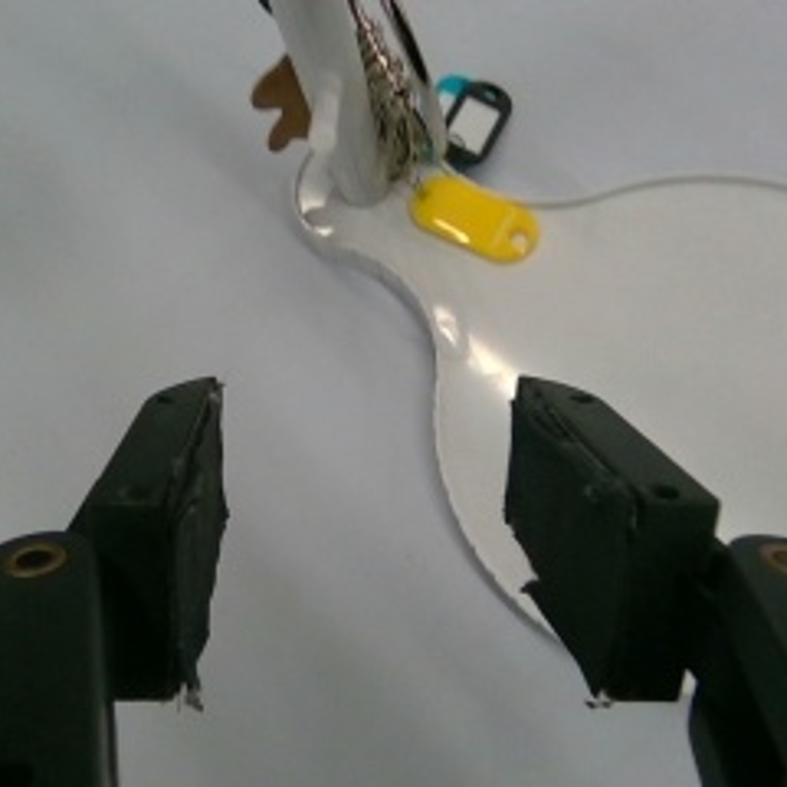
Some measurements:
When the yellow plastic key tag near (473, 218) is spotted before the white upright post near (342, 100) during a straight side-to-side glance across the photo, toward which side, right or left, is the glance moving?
left
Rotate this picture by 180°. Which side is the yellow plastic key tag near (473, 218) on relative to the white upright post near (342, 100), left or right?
left
